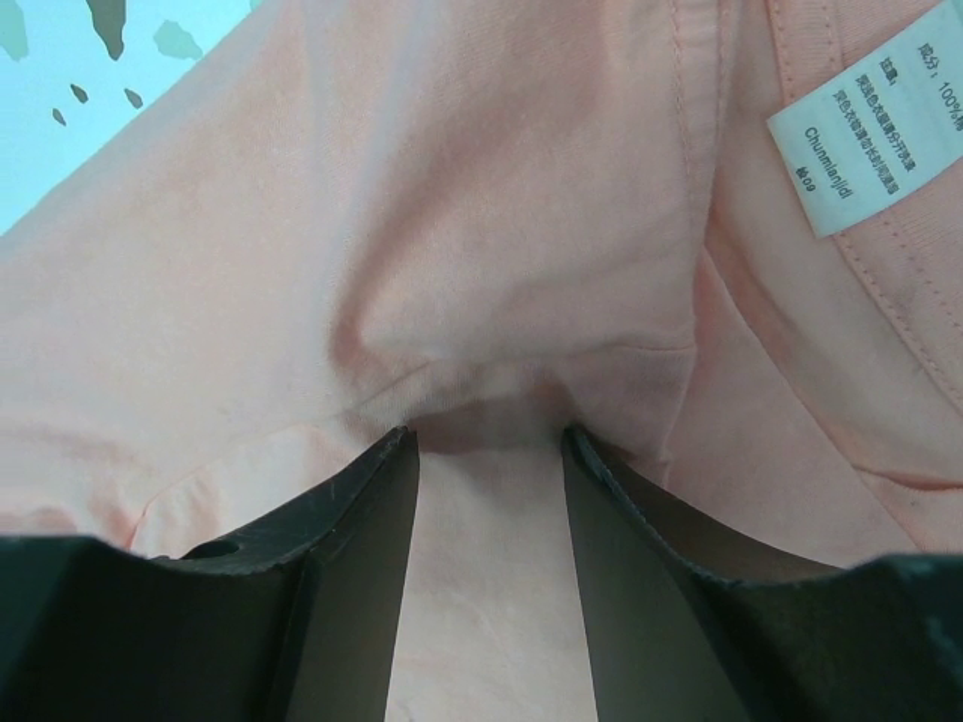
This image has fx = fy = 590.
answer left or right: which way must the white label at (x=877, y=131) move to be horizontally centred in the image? left
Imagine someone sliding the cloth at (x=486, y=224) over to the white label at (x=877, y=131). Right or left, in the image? right
